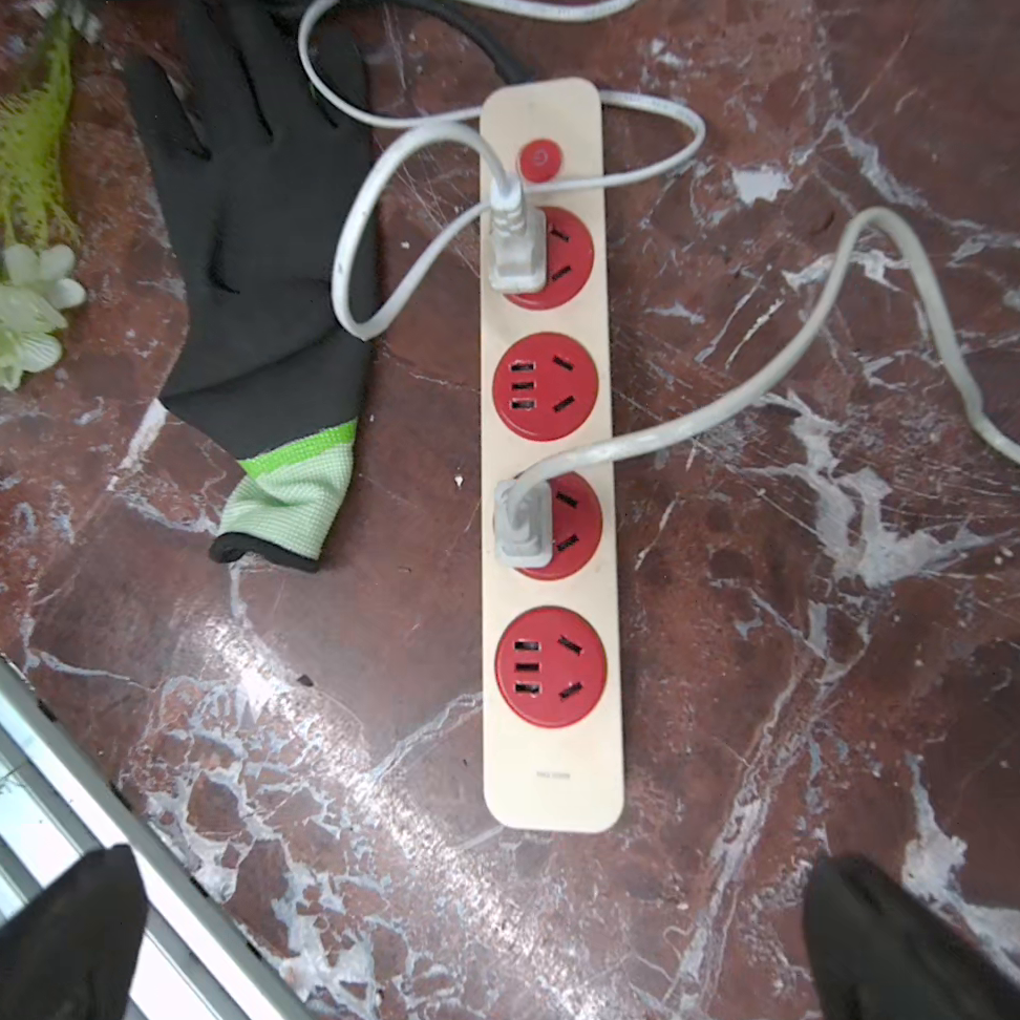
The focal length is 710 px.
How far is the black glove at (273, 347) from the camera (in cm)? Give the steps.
Physical size ≈ 23.5 cm
Edge pixels: (234, 2), (299, 569)
Size in the image = √((299 - 234)² + (569 - 2)²) = 571 px
Distance = focal length · physical size / size in the image = 710 · 23.5 / 571 = 29.2 cm
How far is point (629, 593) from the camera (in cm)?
26.1
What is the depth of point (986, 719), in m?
0.23
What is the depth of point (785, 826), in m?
0.24
